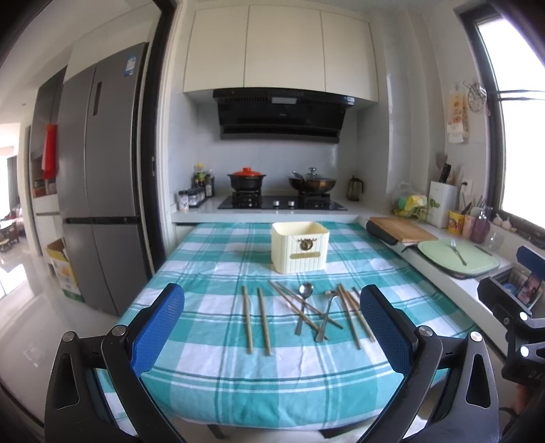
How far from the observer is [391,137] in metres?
1.043

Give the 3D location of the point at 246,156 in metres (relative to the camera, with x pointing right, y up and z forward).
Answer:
(-0.183, 0.519, 1.519)

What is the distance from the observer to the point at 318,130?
139.1 centimetres

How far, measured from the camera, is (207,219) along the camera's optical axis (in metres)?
1.060

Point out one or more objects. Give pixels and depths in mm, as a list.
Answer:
- wok [312,182]: 1202 mm
- green board [437,253]: 547 mm
- red-lidded pot [247,179]: 1237 mm
- cream utensil holder box [300,247]: 598 mm
- wooden board [402,230]: 770 mm
- teal checked tablecloth [211,269]: 624 mm

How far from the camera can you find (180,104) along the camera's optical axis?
100.8cm

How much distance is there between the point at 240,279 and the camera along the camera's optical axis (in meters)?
0.583

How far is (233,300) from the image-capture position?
1.595ft

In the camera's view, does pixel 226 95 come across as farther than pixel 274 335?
Yes

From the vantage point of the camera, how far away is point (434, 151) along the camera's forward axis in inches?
35.55

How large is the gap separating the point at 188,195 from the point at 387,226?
1.045m

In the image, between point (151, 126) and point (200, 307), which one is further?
point (151, 126)

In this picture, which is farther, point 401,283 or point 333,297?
point 401,283

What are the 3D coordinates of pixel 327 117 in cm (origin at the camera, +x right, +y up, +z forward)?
(39.2, 75.5, 129.0)

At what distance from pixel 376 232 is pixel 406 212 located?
336 millimetres

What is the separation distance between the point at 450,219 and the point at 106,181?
1918mm

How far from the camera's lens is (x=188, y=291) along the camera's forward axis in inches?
19.94

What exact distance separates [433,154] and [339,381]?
49.33 inches
